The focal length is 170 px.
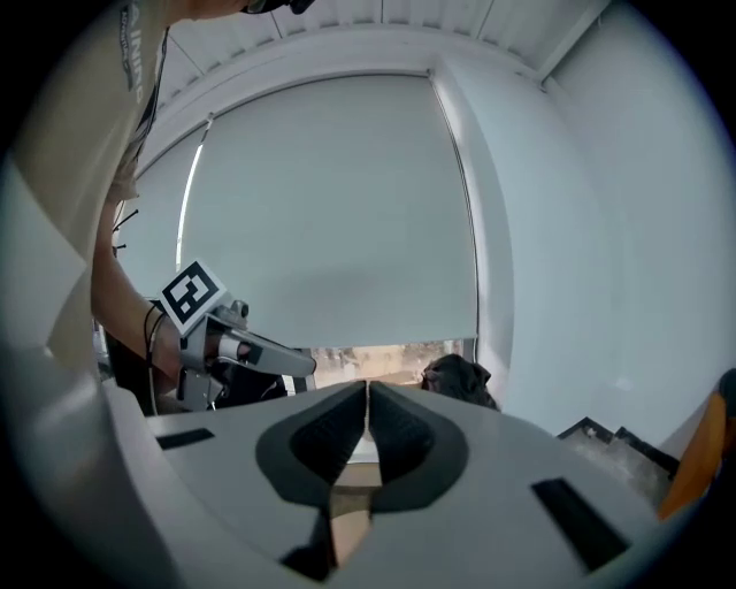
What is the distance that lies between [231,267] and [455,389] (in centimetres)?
114.2

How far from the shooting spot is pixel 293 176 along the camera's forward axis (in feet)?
2.453

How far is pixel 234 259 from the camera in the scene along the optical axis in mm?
763

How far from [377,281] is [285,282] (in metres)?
0.426

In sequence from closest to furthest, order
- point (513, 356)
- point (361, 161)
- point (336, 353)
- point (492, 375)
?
point (513, 356) → point (492, 375) → point (361, 161) → point (336, 353)

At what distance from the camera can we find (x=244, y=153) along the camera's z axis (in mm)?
747

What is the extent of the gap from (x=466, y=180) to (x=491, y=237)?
1.183 ft

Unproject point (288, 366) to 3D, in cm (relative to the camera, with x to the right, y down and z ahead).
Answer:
(-8.8, 7.9, 16.9)

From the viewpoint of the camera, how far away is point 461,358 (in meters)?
0.596

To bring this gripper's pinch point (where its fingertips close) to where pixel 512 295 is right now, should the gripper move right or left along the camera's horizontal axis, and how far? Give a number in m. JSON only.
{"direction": "right", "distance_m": 0.545}

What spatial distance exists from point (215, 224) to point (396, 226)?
1.003 metres

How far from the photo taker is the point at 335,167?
0.744 metres

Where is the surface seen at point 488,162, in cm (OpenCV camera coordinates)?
(50.5, -55.7, 55.3)

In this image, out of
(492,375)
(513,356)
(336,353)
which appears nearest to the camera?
(513,356)

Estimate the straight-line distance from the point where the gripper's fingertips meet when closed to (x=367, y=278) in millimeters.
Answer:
659

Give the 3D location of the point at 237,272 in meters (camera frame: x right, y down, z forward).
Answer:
(-0.681, -0.107, 0.764)

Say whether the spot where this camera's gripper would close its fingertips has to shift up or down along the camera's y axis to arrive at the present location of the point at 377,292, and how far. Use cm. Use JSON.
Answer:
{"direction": "up", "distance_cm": 5.4}

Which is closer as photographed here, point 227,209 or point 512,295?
point 512,295

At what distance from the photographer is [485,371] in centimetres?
60.6

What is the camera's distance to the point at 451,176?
74.1 cm

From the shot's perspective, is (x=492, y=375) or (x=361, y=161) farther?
(x=361, y=161)

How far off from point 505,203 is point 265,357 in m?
0.836

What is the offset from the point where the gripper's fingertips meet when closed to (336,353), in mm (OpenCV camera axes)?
(-219, 357, 1015)

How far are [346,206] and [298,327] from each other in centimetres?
60.2

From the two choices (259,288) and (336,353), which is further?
(336,353)

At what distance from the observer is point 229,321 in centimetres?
15.4

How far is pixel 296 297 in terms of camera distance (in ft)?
2.497
